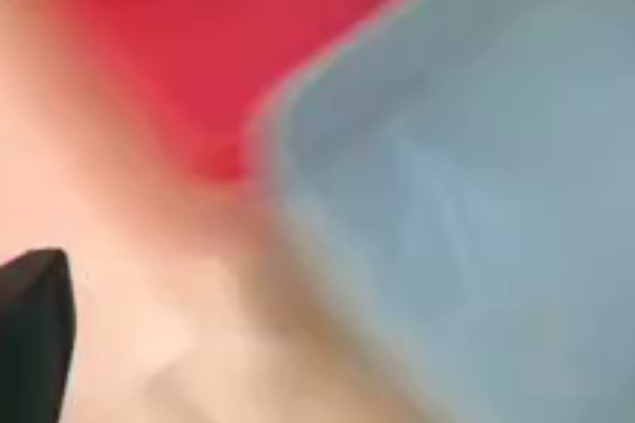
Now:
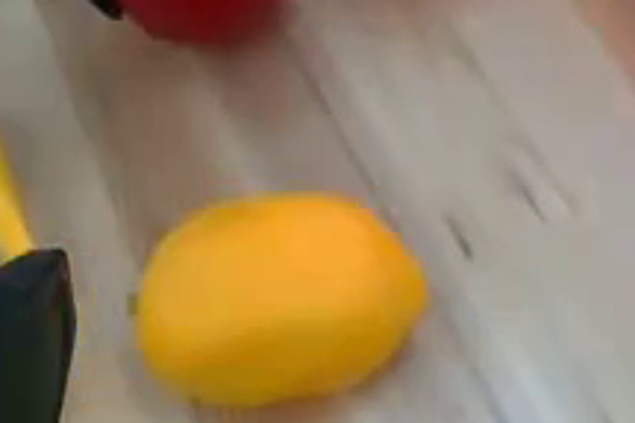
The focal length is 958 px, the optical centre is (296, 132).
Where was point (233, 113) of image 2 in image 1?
out of view
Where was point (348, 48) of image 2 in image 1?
out of view
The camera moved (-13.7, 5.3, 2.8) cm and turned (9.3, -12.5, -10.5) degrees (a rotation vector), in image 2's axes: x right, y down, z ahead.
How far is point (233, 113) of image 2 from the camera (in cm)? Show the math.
In image 1: out of view, so can't triangulate
Estimated depth: about 31.7 cm
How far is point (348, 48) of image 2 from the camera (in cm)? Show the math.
In image 1: out of view, so can't triangulate
Estimated depth: about 33.0 cm
